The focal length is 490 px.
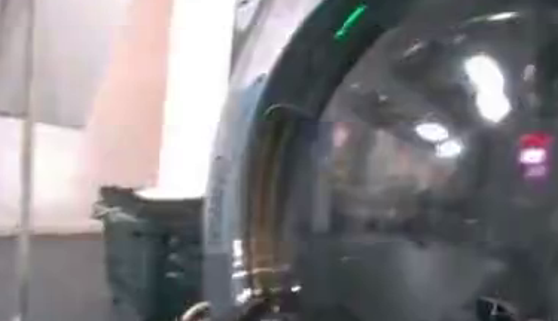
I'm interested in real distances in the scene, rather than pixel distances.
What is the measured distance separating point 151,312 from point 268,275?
130.1 cm

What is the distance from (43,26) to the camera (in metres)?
1.58

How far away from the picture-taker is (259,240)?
0.49m

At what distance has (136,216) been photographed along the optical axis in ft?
5.34

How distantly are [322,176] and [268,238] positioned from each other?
0.08 m

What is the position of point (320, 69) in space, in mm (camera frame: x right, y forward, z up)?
(41, 473, 86)

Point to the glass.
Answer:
(537,134)

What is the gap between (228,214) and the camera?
47.9 centimetres

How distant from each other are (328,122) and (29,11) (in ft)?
4.38

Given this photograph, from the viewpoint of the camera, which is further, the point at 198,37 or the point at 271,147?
the point at 198,37

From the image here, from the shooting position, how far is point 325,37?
0.45m

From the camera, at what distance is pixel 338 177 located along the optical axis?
50.4 cm

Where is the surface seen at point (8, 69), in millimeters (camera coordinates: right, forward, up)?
(-752, 1522, 253)

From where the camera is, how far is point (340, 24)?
0.45m

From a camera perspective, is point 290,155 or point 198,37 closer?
point 290,155

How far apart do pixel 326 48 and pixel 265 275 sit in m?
0.23

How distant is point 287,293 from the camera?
49.8cm

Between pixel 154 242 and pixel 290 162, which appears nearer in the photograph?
pixel 290 162
